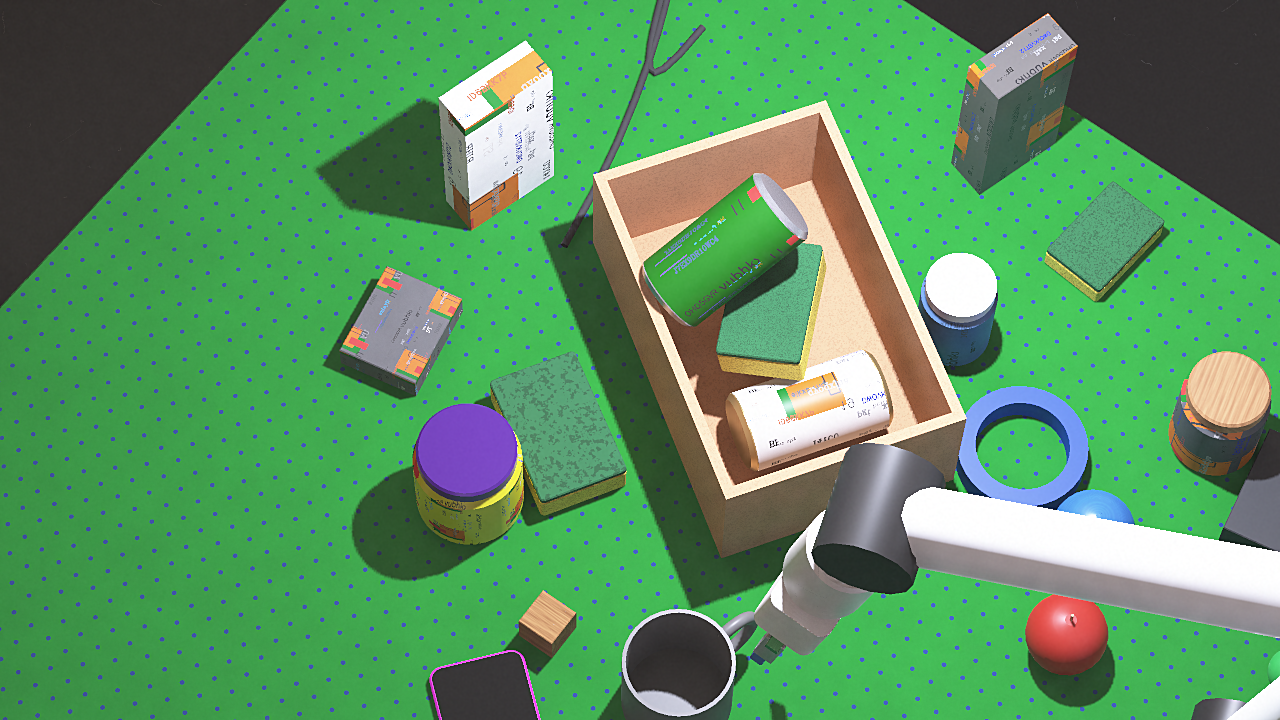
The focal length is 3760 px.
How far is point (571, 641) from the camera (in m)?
2.96
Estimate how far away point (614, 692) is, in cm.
294.6
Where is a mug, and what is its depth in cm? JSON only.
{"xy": [682, 666], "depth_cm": 295.2}
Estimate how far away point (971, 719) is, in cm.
294.0
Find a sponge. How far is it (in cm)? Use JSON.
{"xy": [1104, 241], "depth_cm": 309.2}
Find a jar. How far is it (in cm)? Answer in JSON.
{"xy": [468, 474], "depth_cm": 291.8}
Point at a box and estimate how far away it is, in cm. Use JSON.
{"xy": [497, 135], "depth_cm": 300.5}
